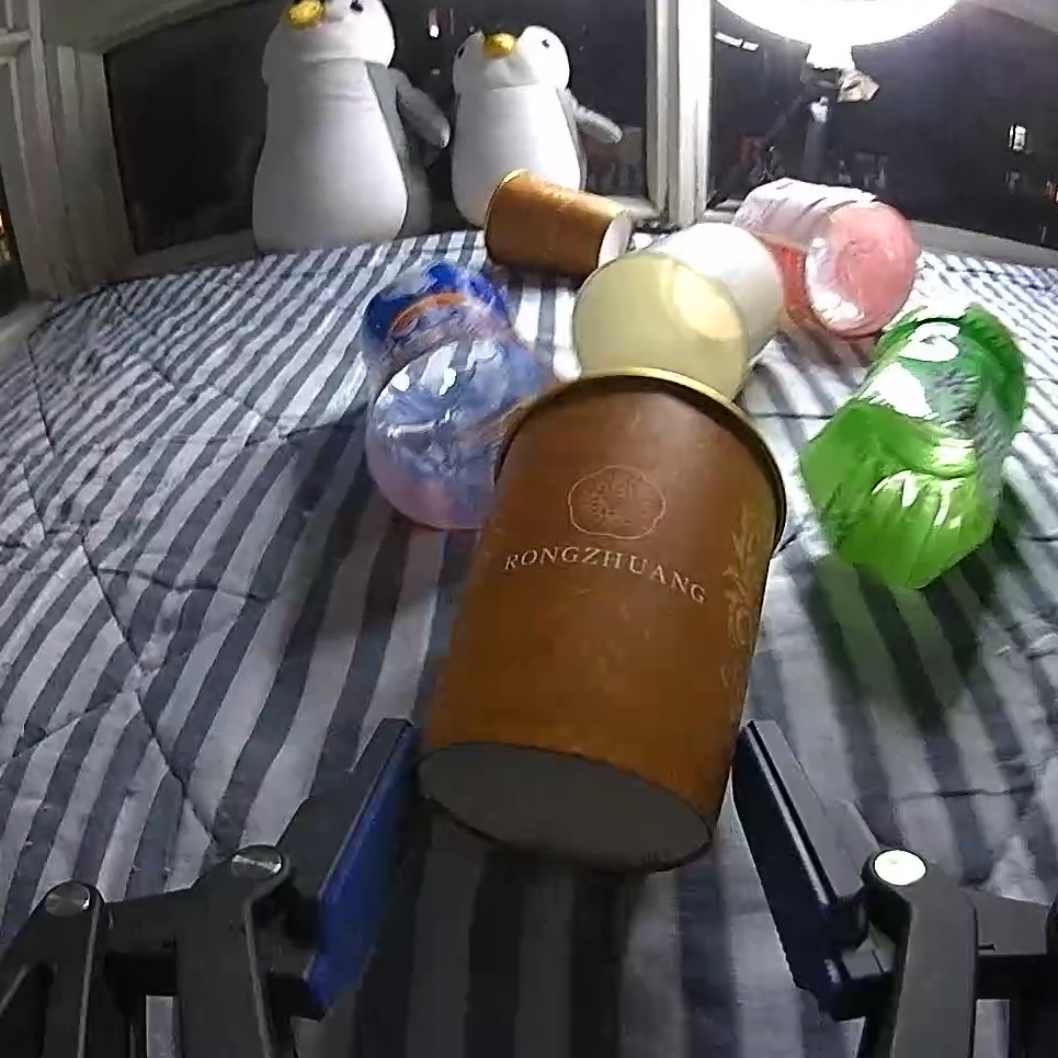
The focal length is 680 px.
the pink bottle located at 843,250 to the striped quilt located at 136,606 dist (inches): 14.8
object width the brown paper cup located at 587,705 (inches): 2.0
